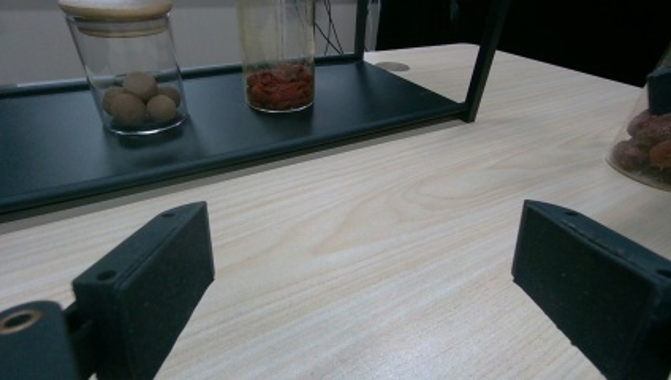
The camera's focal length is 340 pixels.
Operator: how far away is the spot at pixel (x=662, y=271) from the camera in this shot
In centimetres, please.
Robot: 5.4
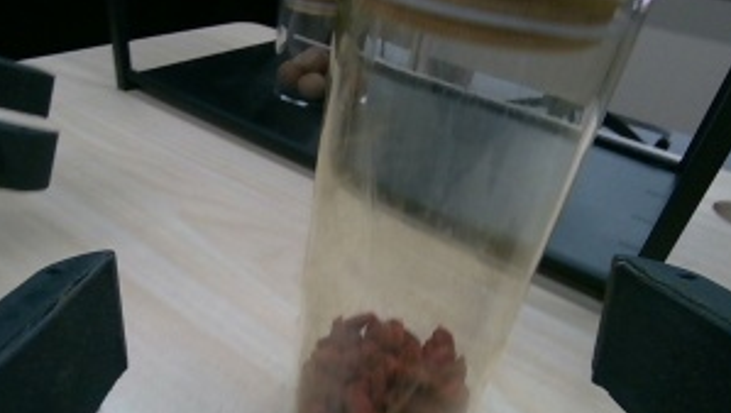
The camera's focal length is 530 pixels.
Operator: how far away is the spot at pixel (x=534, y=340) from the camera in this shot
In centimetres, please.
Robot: 24.7
